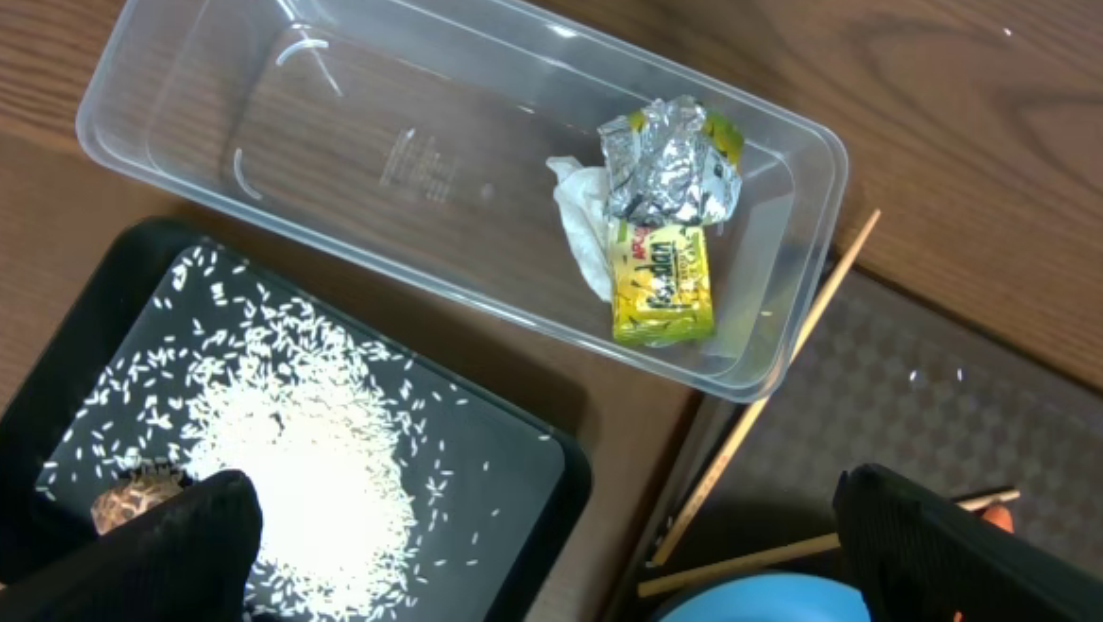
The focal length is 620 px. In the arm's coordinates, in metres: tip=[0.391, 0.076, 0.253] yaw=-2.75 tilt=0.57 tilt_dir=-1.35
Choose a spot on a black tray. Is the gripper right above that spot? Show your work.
Black tray: at (10, 528)
Where the gripper would land: (498, 391)
Gap right in the image ≈ -0.249 m
Gap up in the image ≈ -0.072 m
Image right, in the arm's axes = (cos(yaw), sin(yaw)) = (cos(-2.75), sin(-2.75)) = (-0.924, -0.382)
Image up, in the arm's axes = (-sin(yaw), cos(yaw)) = (0.382, -0.924)
Move = gap right * image right + gap up * image up = -0.249 * (-0.924, -0.382) + (-0.072) * (0.382, -0.924) = (0.203, 0.162) m
Goal = tip + move = (0.391, 0.076) + (0.203, 0.162) = (0.594, 0.238) m
Distance to move = sqrt(0.203^2 + 0.162^2) = 0.260 m
Lined up (within 0.02 m)? 0.260 >= 0.02, so no
